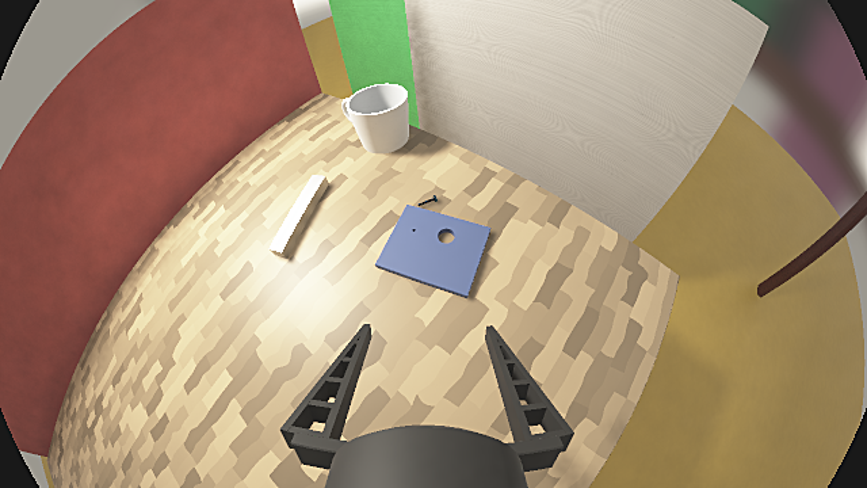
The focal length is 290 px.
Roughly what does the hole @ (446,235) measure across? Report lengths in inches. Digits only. 0.8
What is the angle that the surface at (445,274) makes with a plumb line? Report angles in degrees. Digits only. 90
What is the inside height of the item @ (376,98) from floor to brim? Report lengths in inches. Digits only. 3.0
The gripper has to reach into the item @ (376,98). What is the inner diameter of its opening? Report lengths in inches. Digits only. 3.5
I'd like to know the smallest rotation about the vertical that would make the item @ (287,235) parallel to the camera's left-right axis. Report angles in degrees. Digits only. 75
